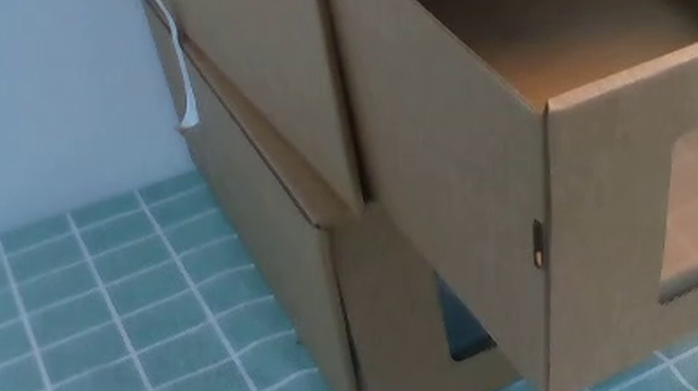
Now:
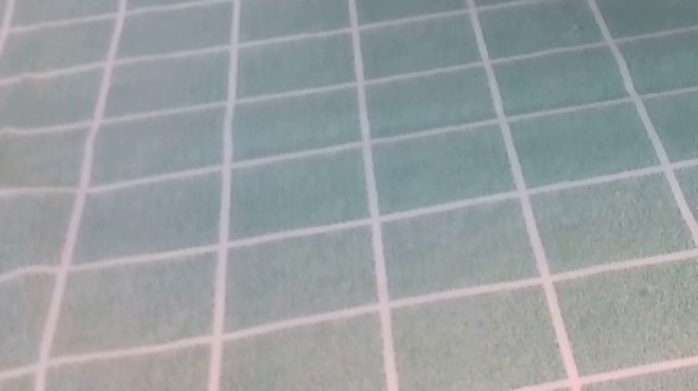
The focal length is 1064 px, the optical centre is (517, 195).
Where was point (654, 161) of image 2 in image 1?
out of view
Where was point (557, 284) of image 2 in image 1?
out of view
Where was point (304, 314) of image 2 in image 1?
out of view
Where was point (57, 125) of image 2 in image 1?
out of view
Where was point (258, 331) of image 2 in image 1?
out of view
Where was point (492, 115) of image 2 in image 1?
out of view
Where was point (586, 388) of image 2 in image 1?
out of view
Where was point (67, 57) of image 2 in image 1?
out of view
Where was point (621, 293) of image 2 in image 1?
out of view
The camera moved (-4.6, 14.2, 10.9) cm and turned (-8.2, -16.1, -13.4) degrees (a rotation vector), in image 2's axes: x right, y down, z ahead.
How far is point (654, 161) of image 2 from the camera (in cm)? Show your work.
In image 1: out of view, so can't triangulate
Depth ≈ 33.8 cm
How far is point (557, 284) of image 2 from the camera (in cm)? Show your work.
In image 1: out of view, so can't triangulate
Depth ≈ 30.0 cm
